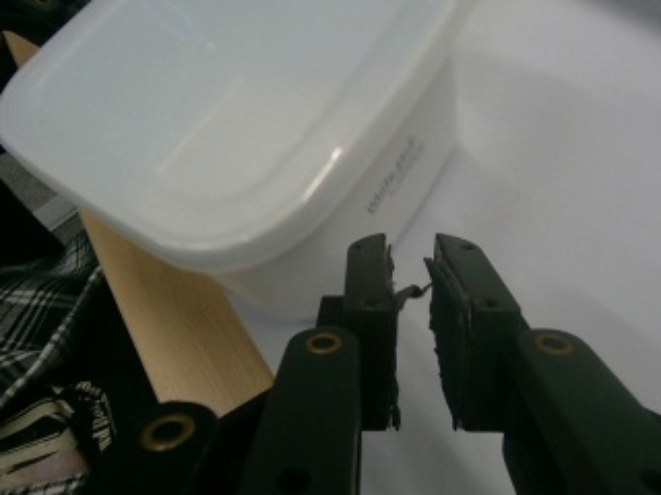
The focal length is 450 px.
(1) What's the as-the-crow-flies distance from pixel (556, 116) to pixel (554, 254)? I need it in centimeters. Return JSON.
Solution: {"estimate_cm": 6}
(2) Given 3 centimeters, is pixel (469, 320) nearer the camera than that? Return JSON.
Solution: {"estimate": false}
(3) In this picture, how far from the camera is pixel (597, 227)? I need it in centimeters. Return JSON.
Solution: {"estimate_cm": 14}
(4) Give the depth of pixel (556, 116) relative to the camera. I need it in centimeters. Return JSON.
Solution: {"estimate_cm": 16}
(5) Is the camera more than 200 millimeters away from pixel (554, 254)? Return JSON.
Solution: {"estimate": false}
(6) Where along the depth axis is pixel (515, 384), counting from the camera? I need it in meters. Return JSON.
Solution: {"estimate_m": 0.07}
